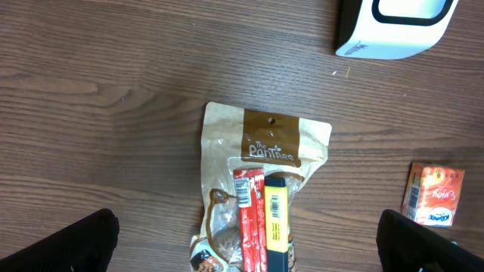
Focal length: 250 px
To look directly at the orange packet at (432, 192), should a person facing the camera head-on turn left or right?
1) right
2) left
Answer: 2
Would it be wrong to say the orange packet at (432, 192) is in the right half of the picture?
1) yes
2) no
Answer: 2
